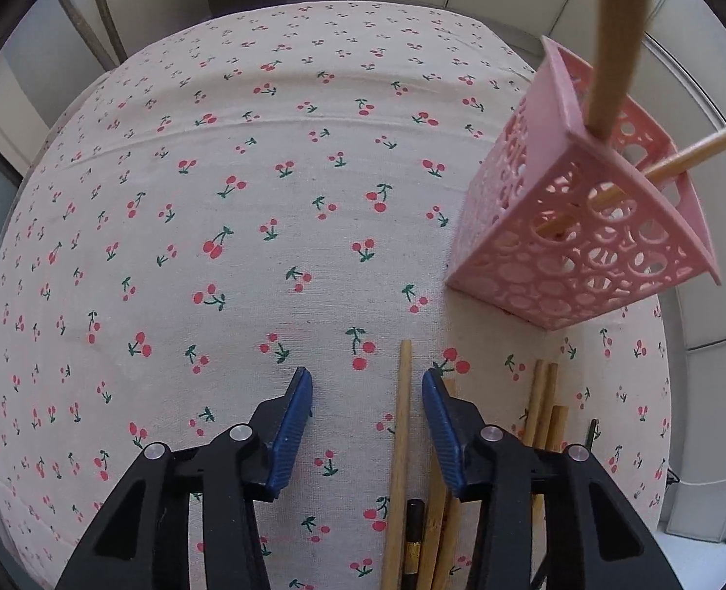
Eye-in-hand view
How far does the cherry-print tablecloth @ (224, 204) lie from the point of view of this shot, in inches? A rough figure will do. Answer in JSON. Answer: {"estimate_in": 6}
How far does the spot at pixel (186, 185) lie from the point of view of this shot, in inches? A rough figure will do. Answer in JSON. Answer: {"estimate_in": 6}
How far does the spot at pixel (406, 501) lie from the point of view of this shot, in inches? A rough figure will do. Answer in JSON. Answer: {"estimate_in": 4}
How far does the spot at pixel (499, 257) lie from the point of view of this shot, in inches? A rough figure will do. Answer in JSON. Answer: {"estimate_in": 4}
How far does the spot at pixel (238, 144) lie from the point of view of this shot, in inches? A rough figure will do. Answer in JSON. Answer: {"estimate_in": 6}
